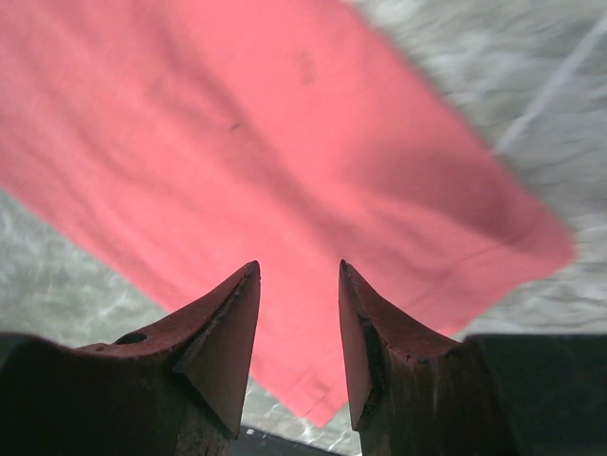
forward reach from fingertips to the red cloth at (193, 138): 9.3 cm
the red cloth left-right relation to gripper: Left
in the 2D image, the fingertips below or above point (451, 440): Above
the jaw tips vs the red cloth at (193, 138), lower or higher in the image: Lower
